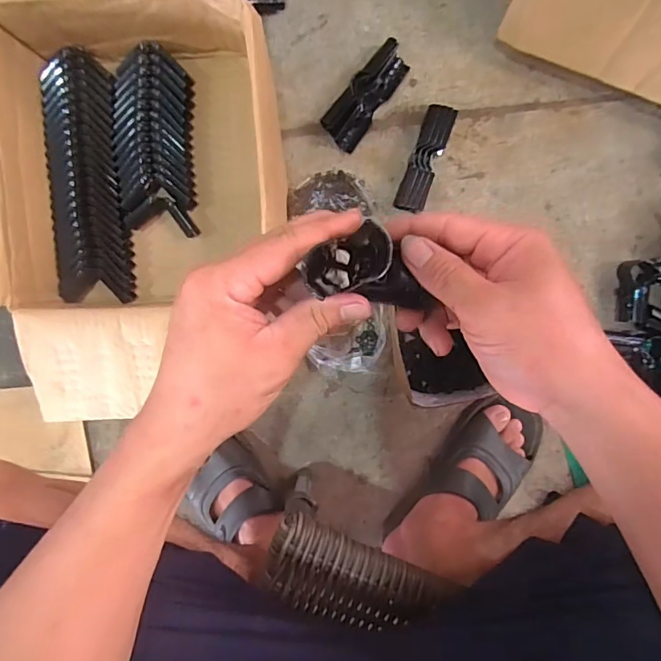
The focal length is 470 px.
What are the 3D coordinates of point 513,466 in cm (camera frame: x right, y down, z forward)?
(24.1, 17.9, 61.8)

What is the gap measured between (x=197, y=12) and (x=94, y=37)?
138mm

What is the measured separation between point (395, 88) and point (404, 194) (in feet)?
0.475

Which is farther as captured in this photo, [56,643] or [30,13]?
[30,13]

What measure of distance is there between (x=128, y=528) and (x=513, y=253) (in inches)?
10.13

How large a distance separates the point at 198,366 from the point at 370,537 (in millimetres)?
515

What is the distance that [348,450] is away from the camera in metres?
0.651

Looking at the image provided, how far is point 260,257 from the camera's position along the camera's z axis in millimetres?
247

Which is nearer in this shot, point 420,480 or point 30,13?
point 30,13

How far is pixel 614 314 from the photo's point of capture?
24.76 inches

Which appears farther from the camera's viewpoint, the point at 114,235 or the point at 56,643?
the point at 114,235

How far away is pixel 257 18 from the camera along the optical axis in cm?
50.5

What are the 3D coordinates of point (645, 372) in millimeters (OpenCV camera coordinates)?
(411, 55, 613)

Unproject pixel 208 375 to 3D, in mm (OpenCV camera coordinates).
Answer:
(-62, 23, 239)

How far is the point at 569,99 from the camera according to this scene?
2.048 ft

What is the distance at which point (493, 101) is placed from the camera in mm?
622

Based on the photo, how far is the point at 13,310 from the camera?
513mm

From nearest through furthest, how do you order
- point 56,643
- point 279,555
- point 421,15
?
point 56,643 → point 279,555 → point 421,15

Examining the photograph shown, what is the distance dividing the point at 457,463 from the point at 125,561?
1.411ft

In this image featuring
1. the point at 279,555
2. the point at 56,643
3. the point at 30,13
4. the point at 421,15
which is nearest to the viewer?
the point at 56,643

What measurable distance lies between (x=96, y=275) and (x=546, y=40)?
24.80 inches

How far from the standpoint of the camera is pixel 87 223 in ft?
1.997

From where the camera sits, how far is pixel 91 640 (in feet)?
0.831
